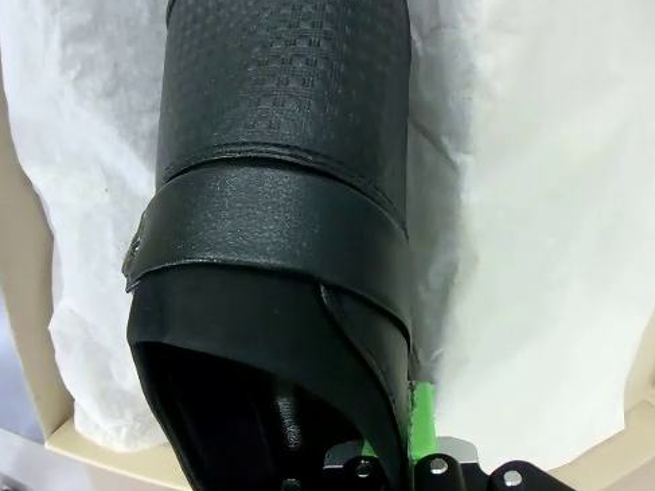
I need the actual distance from point (417, 464) to point (573, 105), not the on-screen one. Measure in metres.
About 0.132 m
How distant is point (639, 62) from point (544, 97) in metres?
About 0.062 m
What distance is point (573, 105) from the camera at in metres?
About 0.154 m
Work out how far point (417, 464) is from the camera's viewpoint. Measure in metres.
About 0.102 m
Can you tell how far point (66, 299) is from the camera in metres?
About 0.214 m
depth of point (147, 322)
Measure in metres.
About 0.090 m
At what distance from the camera does point (639, 62) appear in metres?
About 0.161 m
